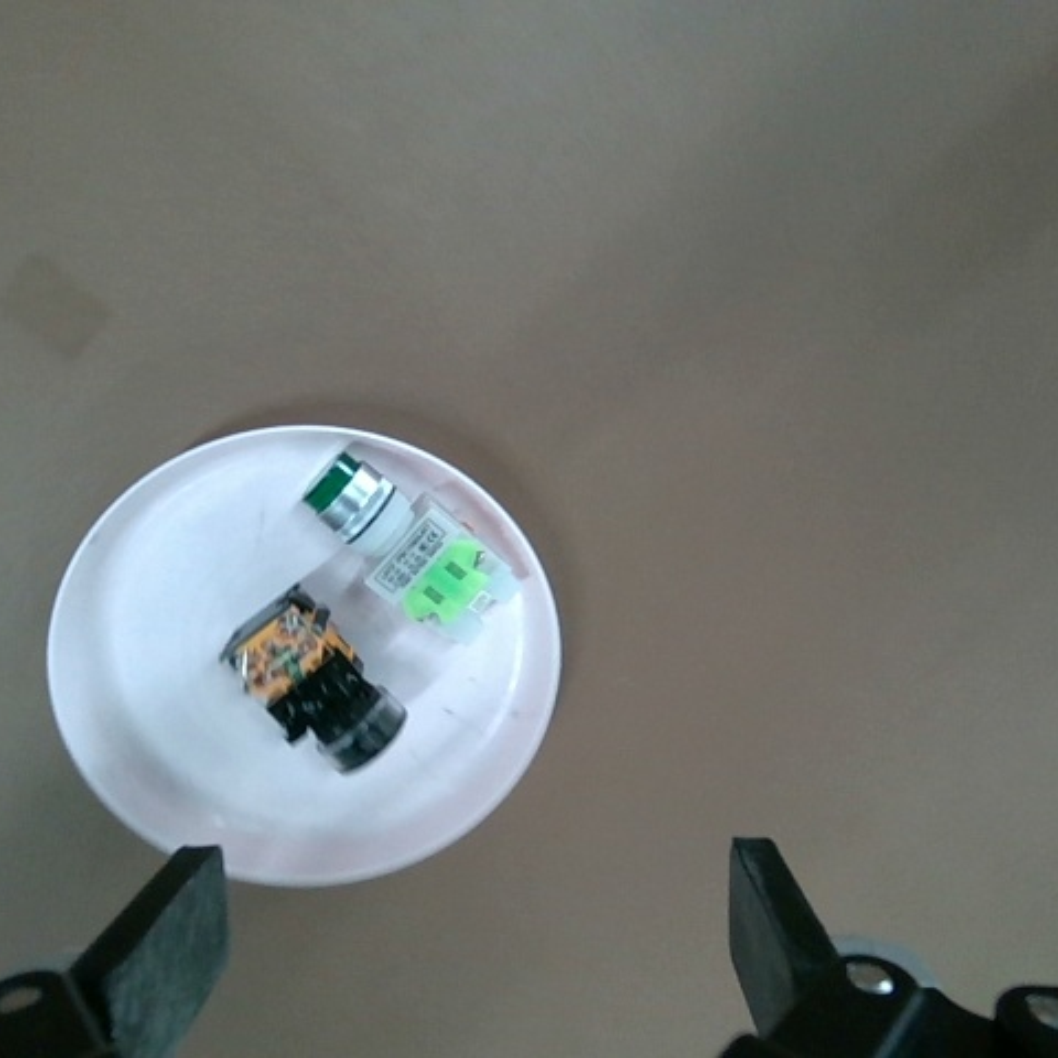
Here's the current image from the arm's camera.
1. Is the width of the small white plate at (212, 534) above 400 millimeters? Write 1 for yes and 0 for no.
0
